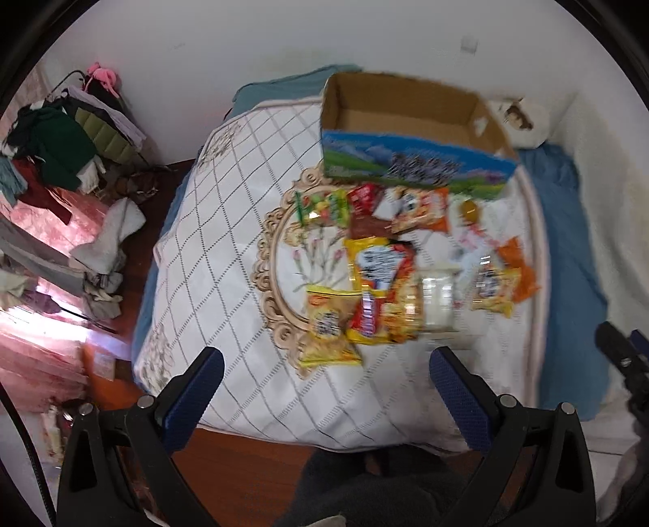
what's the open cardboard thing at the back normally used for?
holding or shipping stuff

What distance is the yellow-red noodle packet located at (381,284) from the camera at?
Approx. 36.0 cm.

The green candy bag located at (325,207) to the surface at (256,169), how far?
Approx. 17.7 cm.

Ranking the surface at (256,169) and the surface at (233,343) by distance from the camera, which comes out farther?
The surface at (256,169).

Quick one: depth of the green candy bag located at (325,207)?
Approx. 41.1 cm.

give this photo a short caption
snack packets and a box on a bed

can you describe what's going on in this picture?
a bunch of colorful packets is piled on a white quilted cover with a diamond pattern, next to an open cardboard box with a blue and green side. two black gripper jaws with blue pads reach in from the bottom. clothes are heaped up on the left near a pink curtain, over a reddish-brown floor.

